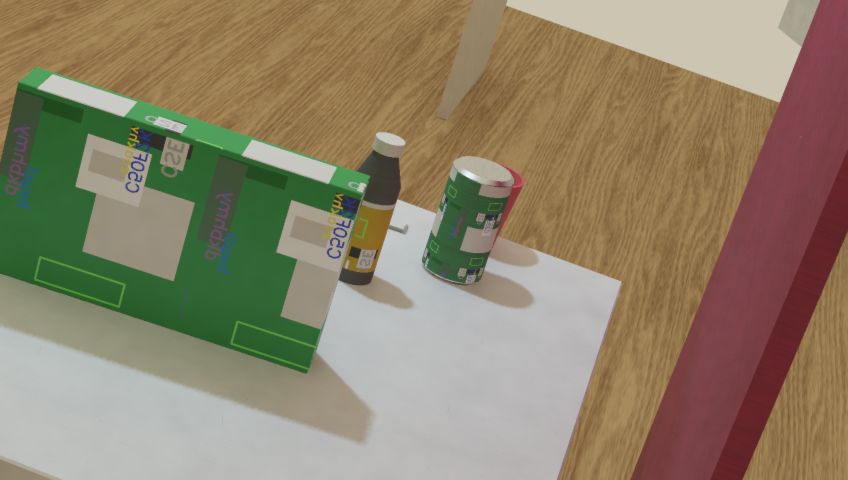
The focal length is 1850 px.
- distance from camera to the spot at pixel (85, 139), in m?
- From where the picture was taken, the spot at pixel (85, 139) is about 1.59 m away.
- distance from camera to the box at (173, 218), in m?
- From where the picture was taken, the box at (173, 218) is about 1.61 m away.
- distance from camera to the bottle at (374, 209), in m?
- From where the picture was taken, the bottle at (374, 209) is about 1.82 m away.
- distance from camera to the can at (467, 220), in m?
- From where the picture was taken, the can at (467, 220) is about 1.89 m away.
- distance from camera to the spot at pixel (320, 332), in m?
- From where the picture was taken, the spot at pixel (320, 332) is about 1.65 m away.
- distance from camera to the spot at pixel (140, 250), in m?
- From where the picture was taken, the spot at pixel (140, 250) is about 1.62 m away.
- How far is the spot at pixel (577, 470) to the box at (173, 218), in m?
- From the spot at pixel (577, 470) to the box at (173, 218) it is 2.02 m.
- Along the viewing direction, how far away is the spot at pixel (326, 231), in m?
- The z-distance from the camera to the spot at pixel (326, 231) is 1.60 m.
